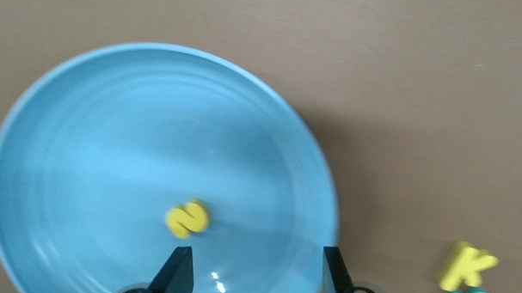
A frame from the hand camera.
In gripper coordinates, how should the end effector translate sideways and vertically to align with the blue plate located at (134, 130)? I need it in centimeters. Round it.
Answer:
left by 8 centimeters / up by 6 centimeters
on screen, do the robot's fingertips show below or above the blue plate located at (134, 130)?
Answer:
below
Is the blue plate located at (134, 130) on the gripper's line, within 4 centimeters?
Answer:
no
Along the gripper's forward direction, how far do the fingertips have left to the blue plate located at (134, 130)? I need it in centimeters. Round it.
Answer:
about 4 centimeters
